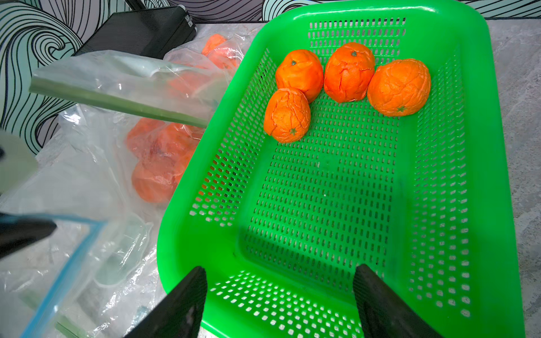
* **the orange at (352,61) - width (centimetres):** 6
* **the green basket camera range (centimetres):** 24
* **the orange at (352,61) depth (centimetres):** 26
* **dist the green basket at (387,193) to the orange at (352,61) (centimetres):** 17
